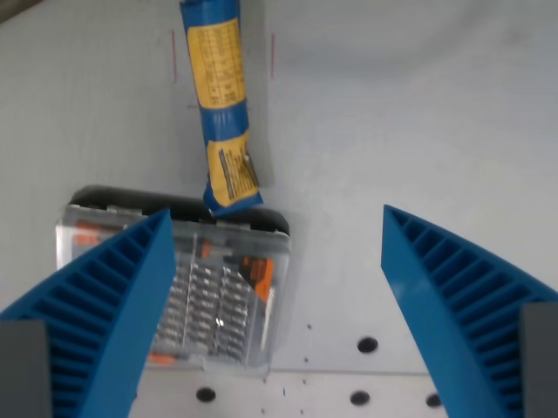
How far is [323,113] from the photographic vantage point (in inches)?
14.64

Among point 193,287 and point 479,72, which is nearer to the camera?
point 479,72

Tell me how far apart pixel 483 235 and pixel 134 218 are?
0.268 meters

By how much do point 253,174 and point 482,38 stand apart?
0.584 feet

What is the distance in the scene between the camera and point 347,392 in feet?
1.581

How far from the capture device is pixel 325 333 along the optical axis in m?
0.455

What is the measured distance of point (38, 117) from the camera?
0.370m

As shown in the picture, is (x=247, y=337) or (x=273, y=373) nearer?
(x=247, y=337)

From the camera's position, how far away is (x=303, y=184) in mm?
395

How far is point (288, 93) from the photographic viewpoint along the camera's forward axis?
1.199 feet

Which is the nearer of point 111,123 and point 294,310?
point 111,123

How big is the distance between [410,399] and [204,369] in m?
0.191

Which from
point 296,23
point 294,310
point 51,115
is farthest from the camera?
point 294,310

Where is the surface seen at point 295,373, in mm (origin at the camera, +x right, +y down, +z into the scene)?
(12, 142, 472)

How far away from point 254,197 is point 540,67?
0.214 m

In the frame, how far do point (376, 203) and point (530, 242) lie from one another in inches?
5.07

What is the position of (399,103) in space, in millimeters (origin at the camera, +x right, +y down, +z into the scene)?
(82, -78, 369)

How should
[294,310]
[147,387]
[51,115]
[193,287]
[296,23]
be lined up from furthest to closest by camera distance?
[147,387], [294,310], [193,287], [51,115], [296,23]

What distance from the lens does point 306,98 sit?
36.7 centimetres

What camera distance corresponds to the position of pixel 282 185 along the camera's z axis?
1.296ft

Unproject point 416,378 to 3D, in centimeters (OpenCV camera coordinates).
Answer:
(12.1, 14.7, 47.6)

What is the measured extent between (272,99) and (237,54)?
5.0cm

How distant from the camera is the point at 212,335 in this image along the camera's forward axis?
424 millimetres
